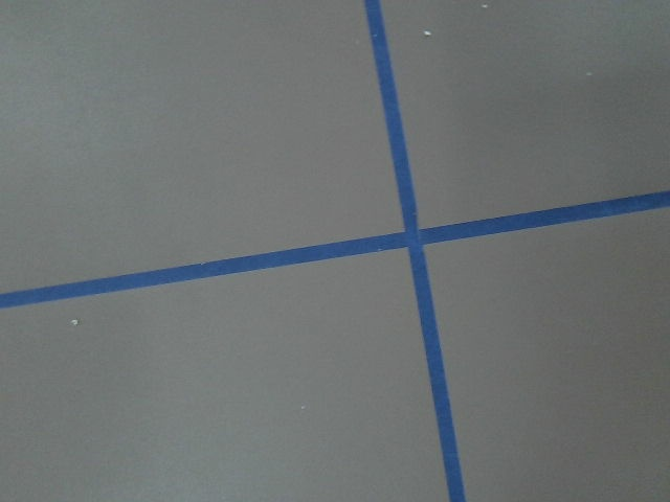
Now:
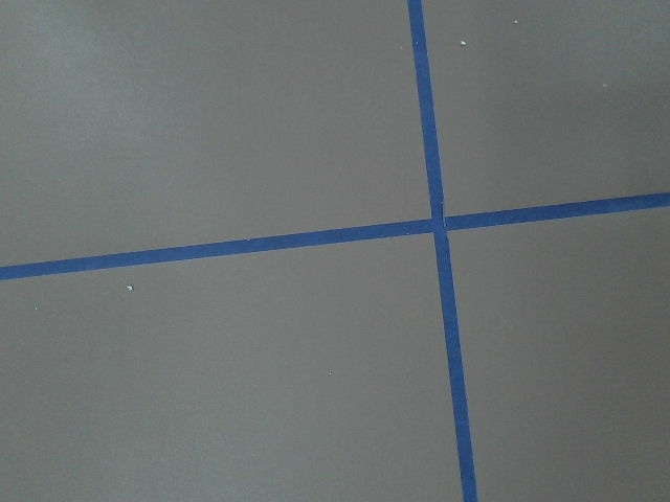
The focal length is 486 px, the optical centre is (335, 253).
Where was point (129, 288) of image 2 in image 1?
[74, 322]
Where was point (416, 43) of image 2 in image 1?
[376, 36]
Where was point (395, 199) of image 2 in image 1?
[361, 211]
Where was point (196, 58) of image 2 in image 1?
[131, 62]
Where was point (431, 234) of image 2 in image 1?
[406, 249]
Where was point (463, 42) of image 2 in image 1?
[427, 32]
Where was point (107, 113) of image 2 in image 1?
[35, 129]
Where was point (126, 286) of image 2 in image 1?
[70, 320]
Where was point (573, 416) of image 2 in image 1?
[563, 437]
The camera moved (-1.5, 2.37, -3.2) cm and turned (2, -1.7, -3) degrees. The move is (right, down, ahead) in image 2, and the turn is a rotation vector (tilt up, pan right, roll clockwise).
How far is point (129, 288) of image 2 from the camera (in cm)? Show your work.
Same point in image 1: (74, 322)
Lens distortion: small
Corrected for the turn = (74, 322) rotated by (-2, 1.7, 3) degrees = (87, 325)
Disparity in x = 87 - 129 = -42 px
Pixels from centre = 87 - 335 = -248 px
Depth = (focal length · move right - pixels from centre · move ahead) / disparity = (486 · (-1.5) - (-248) · (-3.2)) / (-42) = (-729 - 793.6) / (-42) = -1522.6 / (-42) = 36.3 cm
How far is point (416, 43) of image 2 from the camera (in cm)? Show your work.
Same point in image 1: (376, 36)
Lens distortion: small
Corrected for the turn = (376, 36) rotated by (-2, 1.7, 3) degrees = (401, 58)
Disparity in x = 401 - 416 = -15 px
Pixels from centre = 401 - 335 = 66 px
Depth = (focal length · move right - pixels from centre · move ahead) / disparity = (486 · (-1.5) - 66 · (-3.2)) / (-15) = (-729 - (-211.2)) / (-15) = -517.8 / (-15) = 34.5 cm
